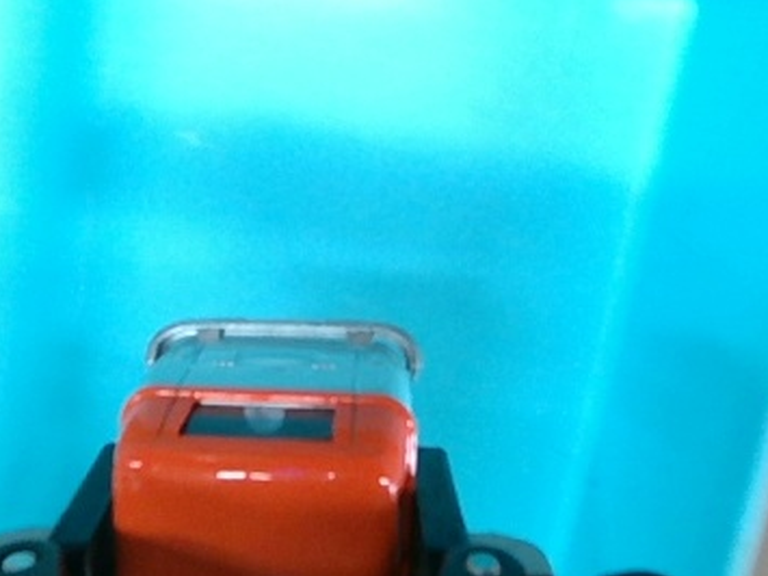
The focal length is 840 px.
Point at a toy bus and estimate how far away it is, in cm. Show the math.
Pixel: (265, 462)
Opposite edges: (112, 511), (409, 517)
Size in pixels = √((409 − 112)² + (517 − 511)²) = 297 px
Real size ≈ 4.4 cm
Depth = focal length × real size ÷ size in pixels = 840 × 4.4 ÷ 297 = 12.4 cm
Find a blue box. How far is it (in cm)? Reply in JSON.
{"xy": [524, 94], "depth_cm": 31.9}
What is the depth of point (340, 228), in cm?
32.4
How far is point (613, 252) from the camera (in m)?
0.331
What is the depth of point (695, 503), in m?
0.256
